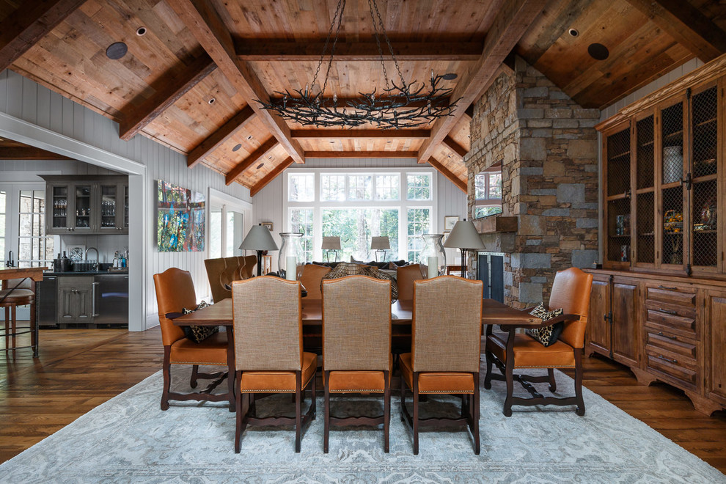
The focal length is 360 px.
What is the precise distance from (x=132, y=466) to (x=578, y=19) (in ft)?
15.9

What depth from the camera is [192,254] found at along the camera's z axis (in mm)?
6738

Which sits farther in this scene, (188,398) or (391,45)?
(391,45)

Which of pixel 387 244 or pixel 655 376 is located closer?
pixel 655 376

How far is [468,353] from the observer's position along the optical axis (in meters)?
2.03

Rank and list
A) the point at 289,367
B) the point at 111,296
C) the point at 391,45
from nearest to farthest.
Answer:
the point at 289,367 → the point at 391,45 → the point at 111,296

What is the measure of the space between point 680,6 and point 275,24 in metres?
3.59

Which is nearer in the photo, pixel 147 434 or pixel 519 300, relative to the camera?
pixel 147 434

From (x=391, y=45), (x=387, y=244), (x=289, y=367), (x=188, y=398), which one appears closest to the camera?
(x=289, y=367)

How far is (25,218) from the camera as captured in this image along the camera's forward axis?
575cm

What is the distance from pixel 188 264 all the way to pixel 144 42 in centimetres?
384

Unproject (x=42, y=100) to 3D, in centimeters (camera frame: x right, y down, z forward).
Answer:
(-318, -140, 360)

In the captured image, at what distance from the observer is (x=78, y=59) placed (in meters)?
3.55

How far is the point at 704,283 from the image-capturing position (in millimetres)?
2504

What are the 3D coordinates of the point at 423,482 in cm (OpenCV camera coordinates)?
(29, 117, 177)

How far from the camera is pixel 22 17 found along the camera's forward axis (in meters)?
2.78

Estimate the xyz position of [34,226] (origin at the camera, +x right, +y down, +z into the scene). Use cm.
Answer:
(-523, -24, 578)

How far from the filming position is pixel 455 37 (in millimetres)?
4180

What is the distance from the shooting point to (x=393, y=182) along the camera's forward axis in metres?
9.88

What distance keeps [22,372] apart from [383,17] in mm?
4915

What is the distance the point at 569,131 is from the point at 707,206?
6.11ft

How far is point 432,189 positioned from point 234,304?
8.42 meters

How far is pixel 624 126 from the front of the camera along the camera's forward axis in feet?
11.7
